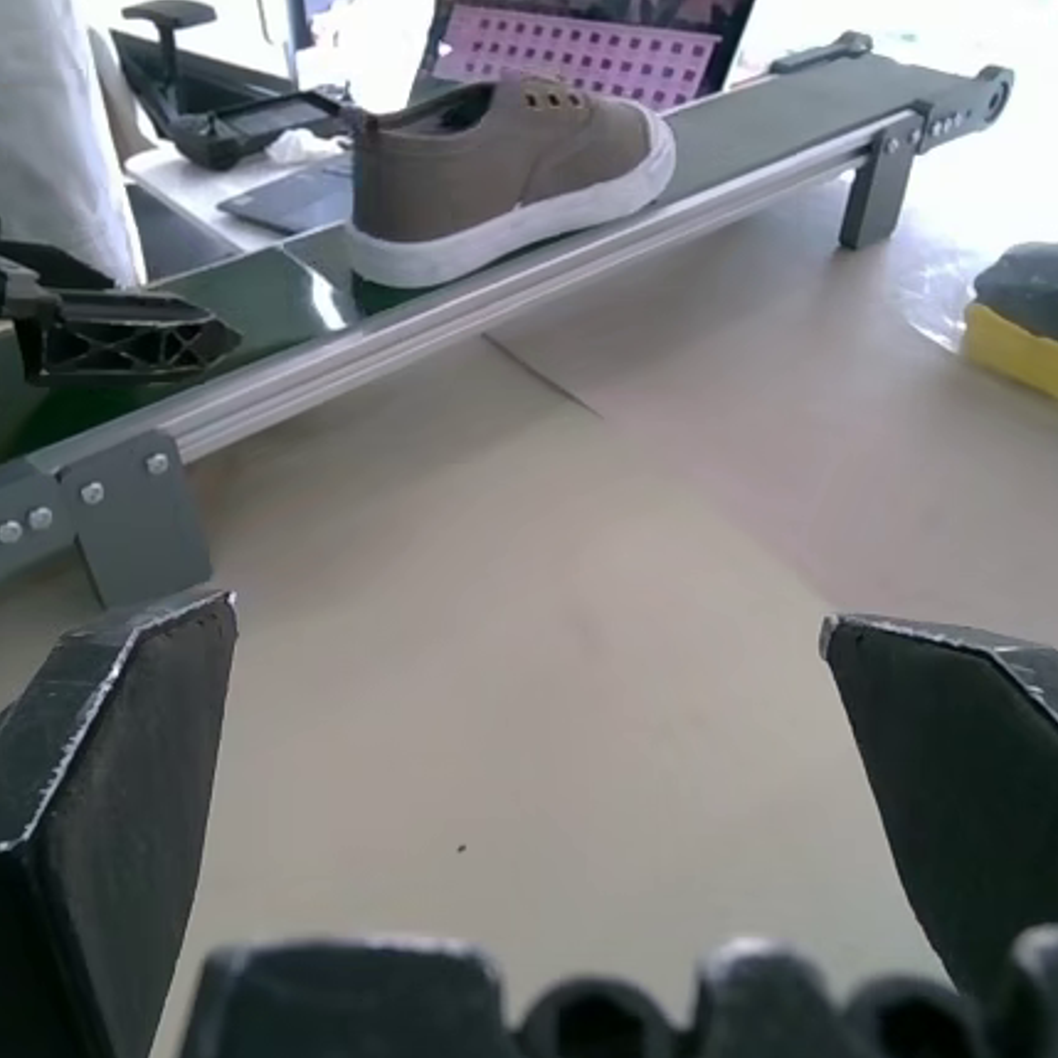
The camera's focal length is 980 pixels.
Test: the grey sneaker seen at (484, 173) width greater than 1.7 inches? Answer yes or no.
yes
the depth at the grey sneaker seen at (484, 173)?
14.7 inches
